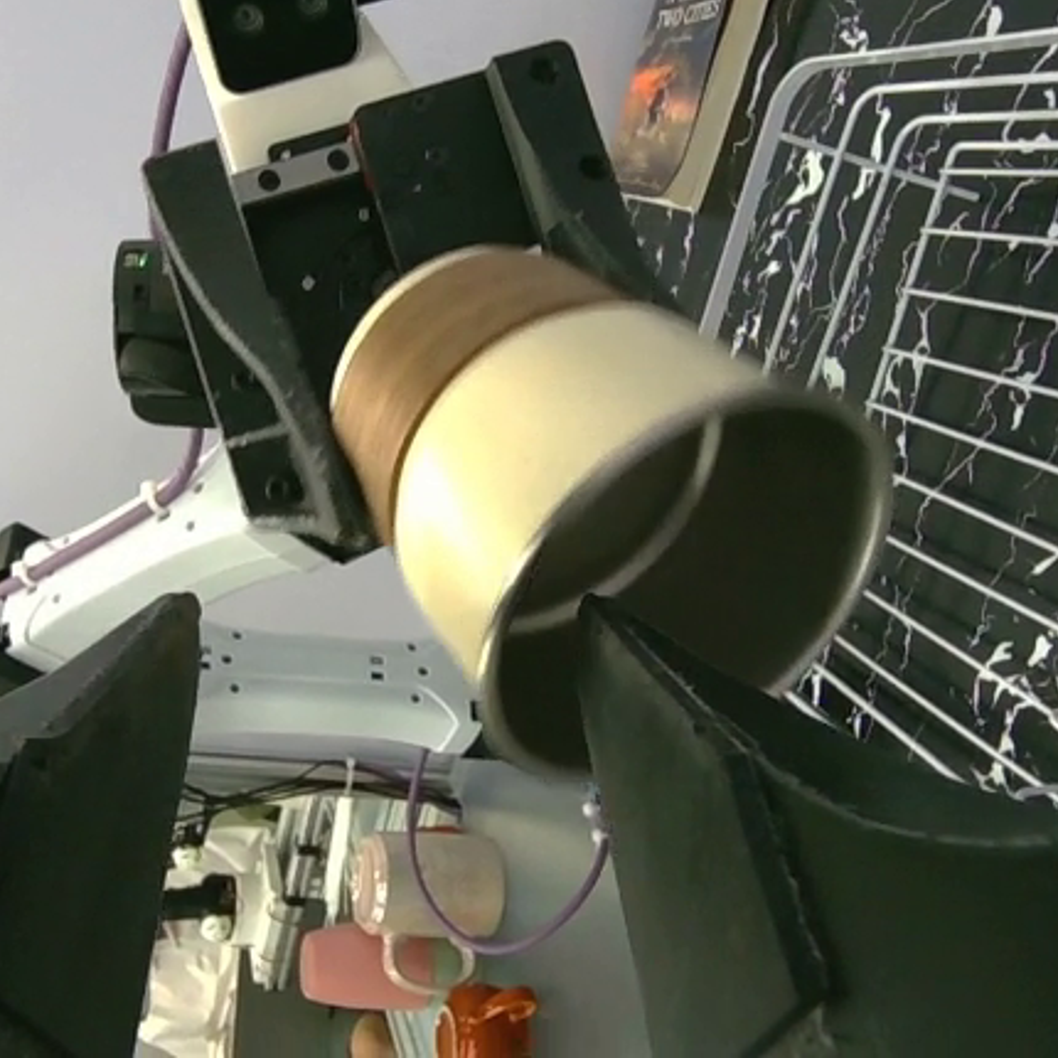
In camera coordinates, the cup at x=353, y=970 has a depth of 33.2 in.
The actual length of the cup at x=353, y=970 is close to 5.9 in.
